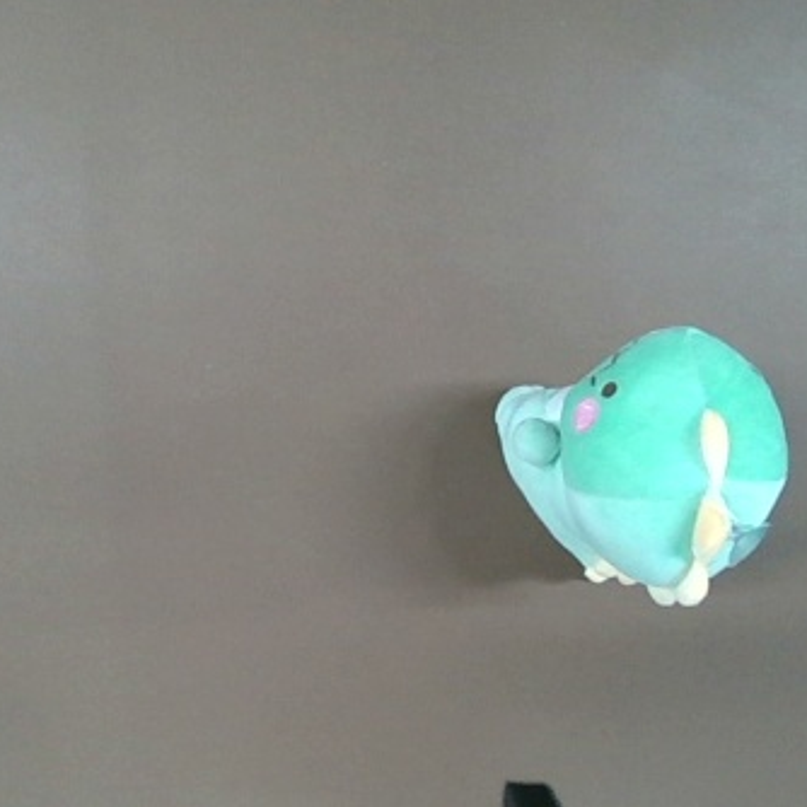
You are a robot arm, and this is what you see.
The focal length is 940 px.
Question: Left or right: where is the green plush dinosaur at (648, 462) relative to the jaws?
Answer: right

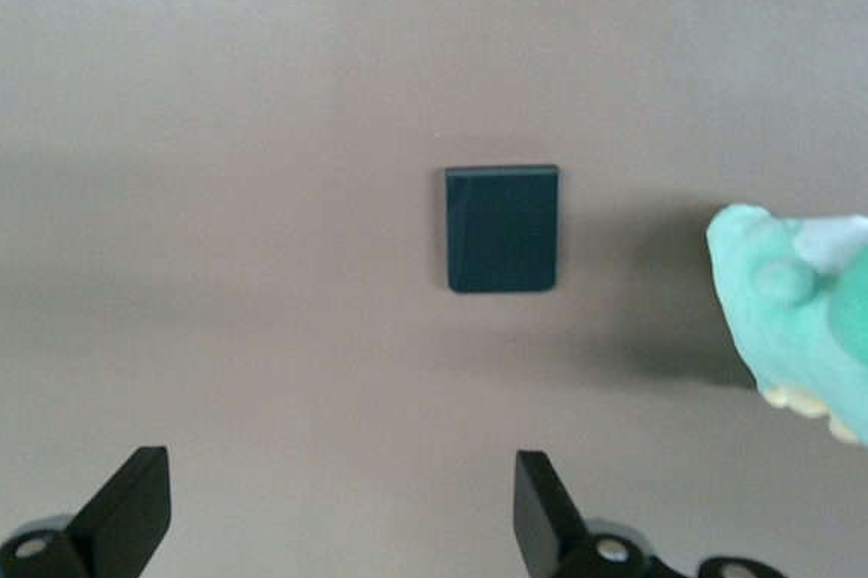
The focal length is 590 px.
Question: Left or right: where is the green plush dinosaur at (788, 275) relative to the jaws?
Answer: right

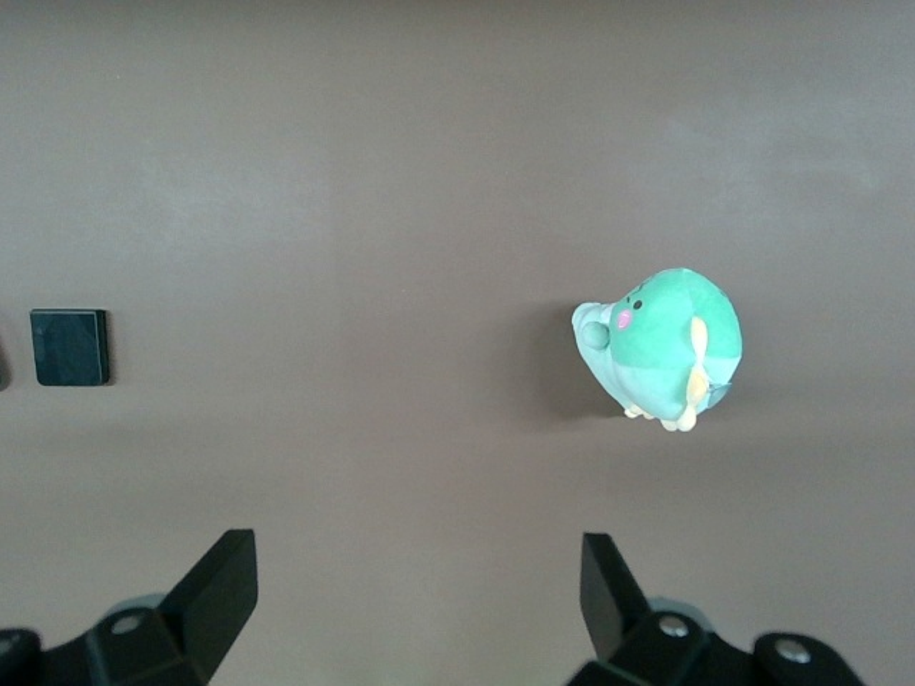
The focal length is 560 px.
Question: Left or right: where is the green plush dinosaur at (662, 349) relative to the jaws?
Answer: right

